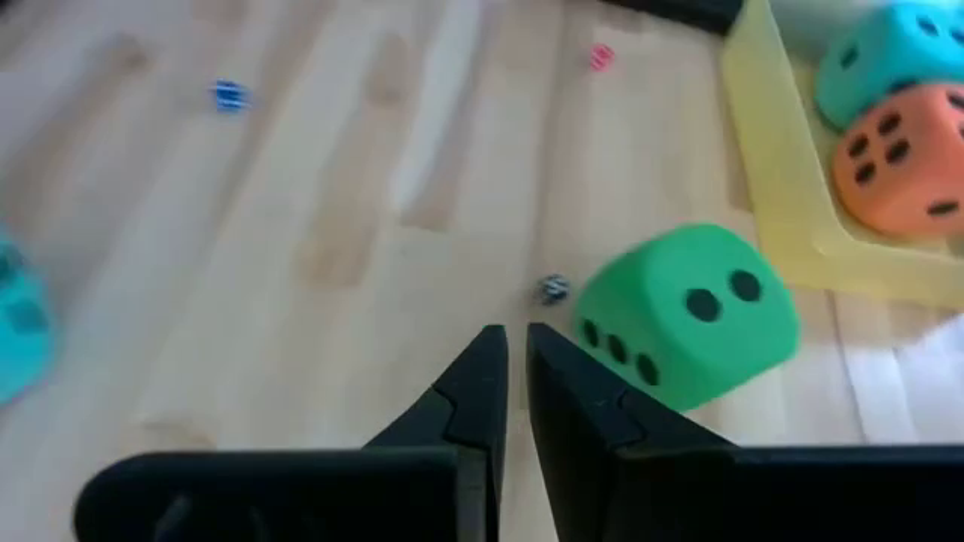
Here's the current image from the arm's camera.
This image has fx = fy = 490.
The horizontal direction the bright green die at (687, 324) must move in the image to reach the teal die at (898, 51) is right.
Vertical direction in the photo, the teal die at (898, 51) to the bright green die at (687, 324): down.
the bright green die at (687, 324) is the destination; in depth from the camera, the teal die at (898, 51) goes closer
